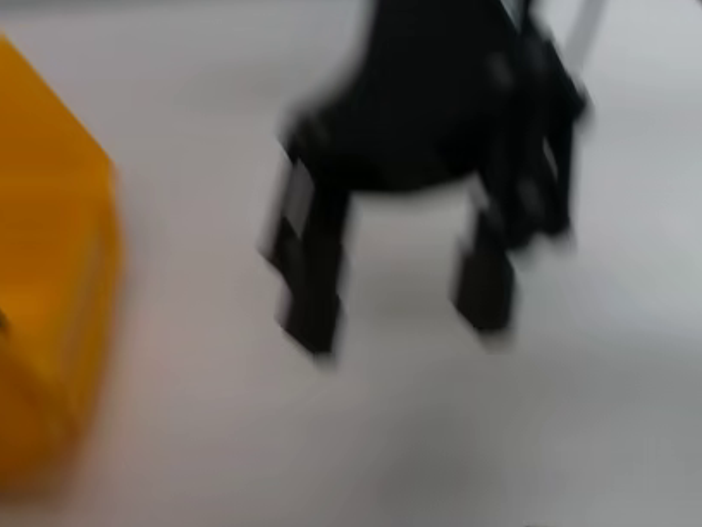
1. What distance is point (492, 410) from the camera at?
about 43.4 cm
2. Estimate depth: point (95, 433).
about 42.4 cm
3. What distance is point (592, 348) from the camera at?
about 46.5 cm
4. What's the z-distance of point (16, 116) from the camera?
about 43.3 cm
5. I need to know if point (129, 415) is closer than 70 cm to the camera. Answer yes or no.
yes
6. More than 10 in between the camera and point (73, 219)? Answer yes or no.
yes
